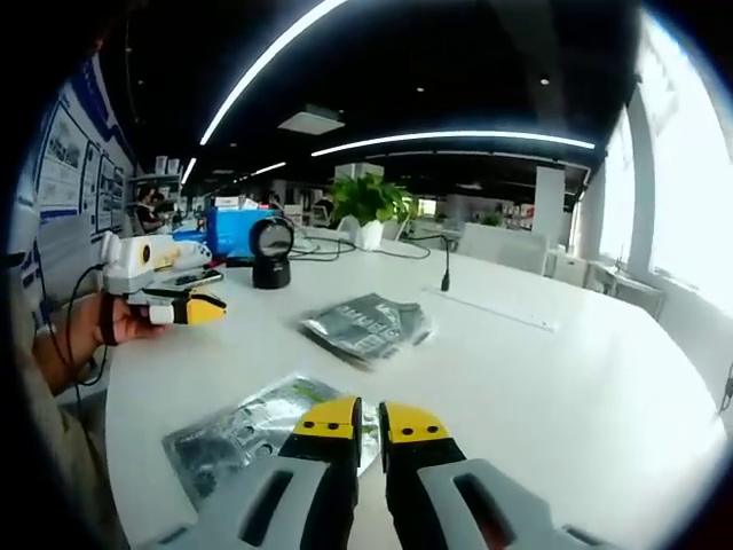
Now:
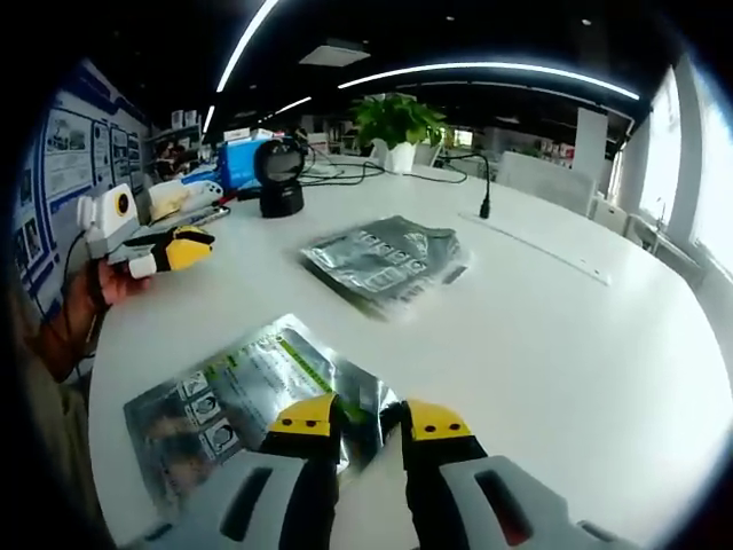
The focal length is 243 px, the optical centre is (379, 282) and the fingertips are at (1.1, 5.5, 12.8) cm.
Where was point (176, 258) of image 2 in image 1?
[194, 315]
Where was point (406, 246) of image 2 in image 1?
[382, 319]
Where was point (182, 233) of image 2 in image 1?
[197, 294]
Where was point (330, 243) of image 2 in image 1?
[321, 316]
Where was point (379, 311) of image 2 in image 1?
[367, 366]
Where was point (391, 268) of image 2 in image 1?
[372, 335]
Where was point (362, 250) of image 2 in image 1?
[348, 322]
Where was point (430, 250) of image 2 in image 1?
[401, 321]
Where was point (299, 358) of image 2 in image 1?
[314, 399]
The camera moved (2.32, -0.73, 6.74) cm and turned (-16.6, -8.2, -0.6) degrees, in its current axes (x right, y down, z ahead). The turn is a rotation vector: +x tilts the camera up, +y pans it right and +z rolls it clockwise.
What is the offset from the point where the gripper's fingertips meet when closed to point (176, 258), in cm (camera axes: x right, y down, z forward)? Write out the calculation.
Match in image 1: (194, 315)
Lens distortion: too large to triangulate
Estimated depth ≈ 17.7 cm
Right of the camera ≈ -20.1 cm
Down from the camera ≈ -2.4 cm
Offset = (right, down, depth) − fingertips = (-20.1, -2.4, 17.7) − (1.1, 5.5, 12.8) = (-21.2, -7.9, 4.9) cm
Between the fingers? no
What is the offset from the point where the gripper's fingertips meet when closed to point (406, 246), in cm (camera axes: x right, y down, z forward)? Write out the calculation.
Match in image 1: (382, 319)
Lens distortion: too large to triangulate
Estimated depth ≈ 24.9 cm
Right of the camera = (x − centre x) × depth / focal length = (406 − 379) × 24.9 / 243 = 2.8 cm
Down from the camera = (y − centre y) × depth / focal length = (246 − 282) × 24.9 / 243 = -3.7 cm
Offset = (right, down, depth) − fingertips = (2.8, -3.7, 24.9) − (1.1, 5.5, 12.8) = (1.7, -9.2, 12.1) cm
Between the fingers? no
